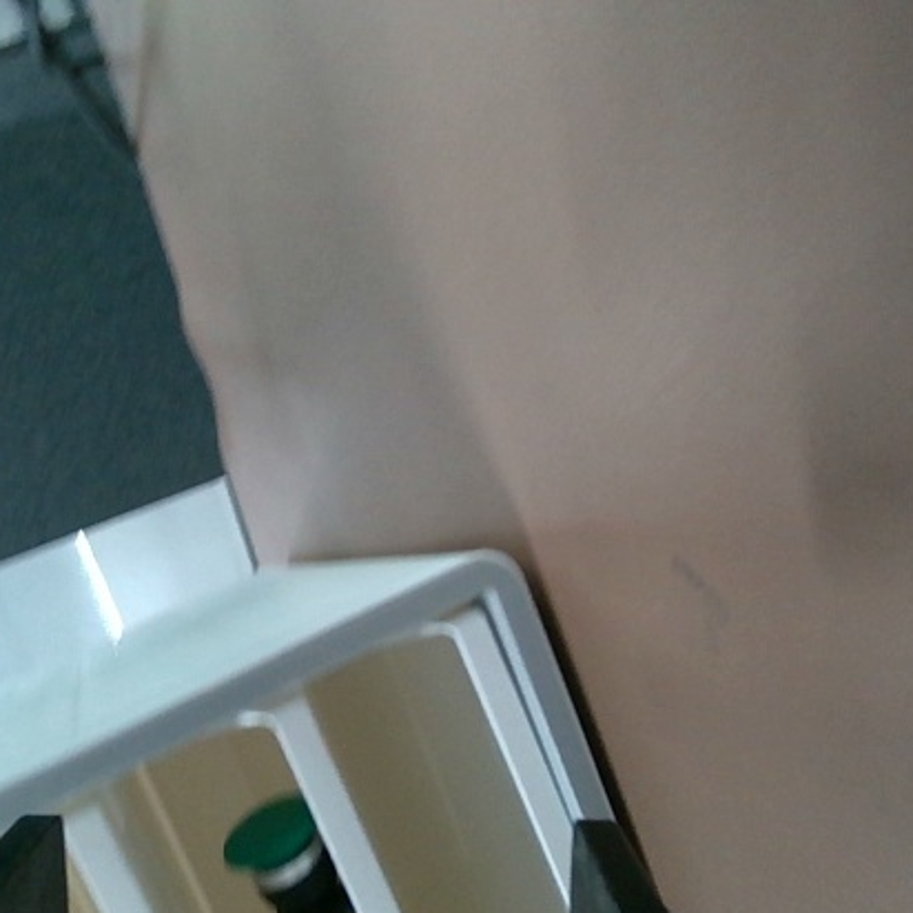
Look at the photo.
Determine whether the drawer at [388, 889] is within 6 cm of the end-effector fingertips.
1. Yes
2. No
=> 2.
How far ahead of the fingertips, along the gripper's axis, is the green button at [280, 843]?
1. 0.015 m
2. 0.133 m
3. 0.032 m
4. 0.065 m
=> 2.
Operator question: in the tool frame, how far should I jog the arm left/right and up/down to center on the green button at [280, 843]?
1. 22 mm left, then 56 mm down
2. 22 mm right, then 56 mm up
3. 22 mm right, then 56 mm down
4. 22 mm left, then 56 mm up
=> 1.
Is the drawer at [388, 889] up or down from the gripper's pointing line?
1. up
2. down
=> 2.
